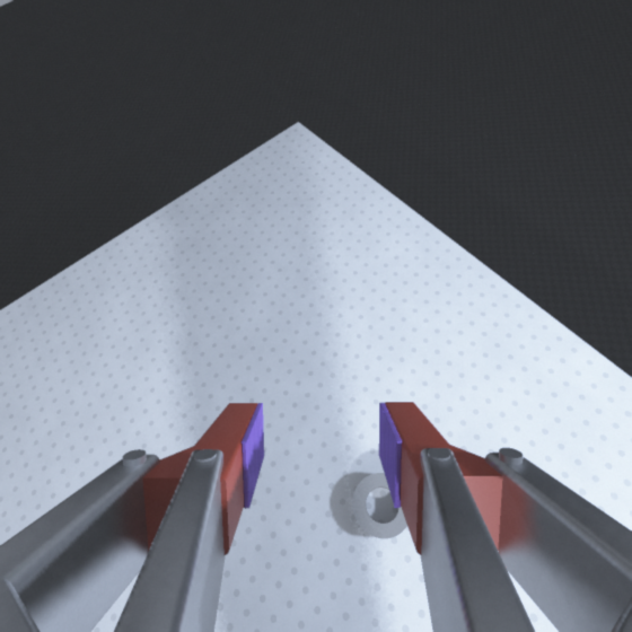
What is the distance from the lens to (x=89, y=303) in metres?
0.56

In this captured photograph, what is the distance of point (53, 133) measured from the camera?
6.857 ft

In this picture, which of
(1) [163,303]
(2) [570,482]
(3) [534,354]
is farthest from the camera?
(1) [163,303]

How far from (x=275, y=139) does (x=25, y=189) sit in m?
1.88

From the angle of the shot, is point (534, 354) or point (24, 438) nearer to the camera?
point (534, 354)

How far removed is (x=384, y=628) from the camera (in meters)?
0.34

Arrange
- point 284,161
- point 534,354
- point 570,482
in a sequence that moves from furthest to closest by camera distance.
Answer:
point 284,161 > point 534,354 > point 570,482

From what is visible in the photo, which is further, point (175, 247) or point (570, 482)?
point (175, 247)

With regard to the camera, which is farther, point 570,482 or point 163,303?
point 163,303

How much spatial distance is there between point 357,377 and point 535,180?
54.87 inches

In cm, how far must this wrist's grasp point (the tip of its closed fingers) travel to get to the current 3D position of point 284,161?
59.4

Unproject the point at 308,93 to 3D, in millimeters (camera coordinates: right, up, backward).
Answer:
(-37, 1112, -1903)

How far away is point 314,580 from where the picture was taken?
1.190 ft

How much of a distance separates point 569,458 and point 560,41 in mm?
2198

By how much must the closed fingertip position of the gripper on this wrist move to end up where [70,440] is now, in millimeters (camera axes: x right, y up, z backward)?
(-302, -117, -346)

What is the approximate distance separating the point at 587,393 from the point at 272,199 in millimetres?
484

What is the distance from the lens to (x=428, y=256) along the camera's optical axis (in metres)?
0.51

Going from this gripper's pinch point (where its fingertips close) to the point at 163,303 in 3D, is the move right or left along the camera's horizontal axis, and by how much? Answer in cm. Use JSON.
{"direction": "left", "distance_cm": 21.8}

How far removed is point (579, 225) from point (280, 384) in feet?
4.43

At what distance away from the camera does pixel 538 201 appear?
4.576 feet

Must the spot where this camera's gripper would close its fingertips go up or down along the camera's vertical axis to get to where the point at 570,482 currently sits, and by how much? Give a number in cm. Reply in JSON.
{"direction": "down", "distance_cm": 12.4}

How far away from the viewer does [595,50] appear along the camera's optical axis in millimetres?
1721

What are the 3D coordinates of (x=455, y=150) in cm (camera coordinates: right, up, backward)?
(57.5, 68.2, -157.3)

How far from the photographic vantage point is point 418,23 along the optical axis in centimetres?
203.5

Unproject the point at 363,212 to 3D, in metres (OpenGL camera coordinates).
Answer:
(0.070, 0.151, -0.559)

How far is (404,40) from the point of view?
1983 mm

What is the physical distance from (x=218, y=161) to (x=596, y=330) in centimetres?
162.6
